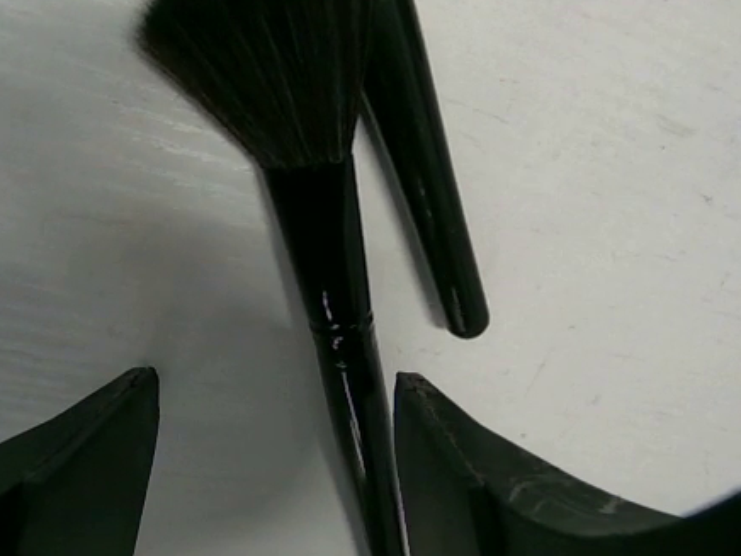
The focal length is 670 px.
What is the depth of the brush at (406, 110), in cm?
13.0
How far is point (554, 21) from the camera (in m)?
0.14
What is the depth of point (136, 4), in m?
0.11
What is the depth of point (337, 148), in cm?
12.5
